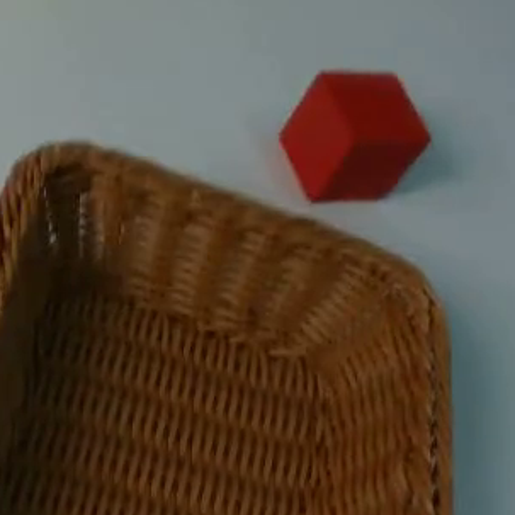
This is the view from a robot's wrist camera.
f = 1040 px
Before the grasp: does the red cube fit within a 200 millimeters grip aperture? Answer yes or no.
yes
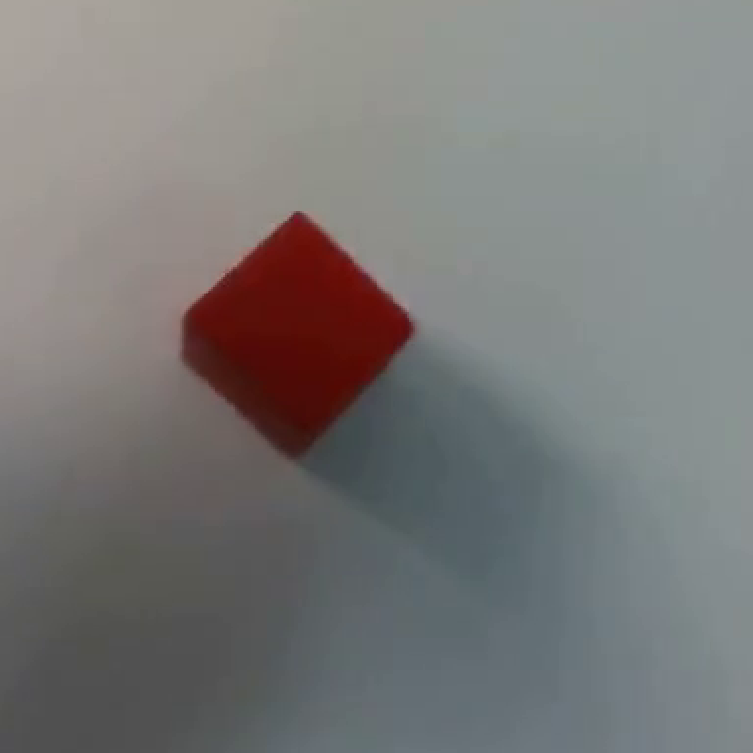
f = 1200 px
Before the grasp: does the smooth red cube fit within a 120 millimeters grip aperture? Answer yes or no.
yes
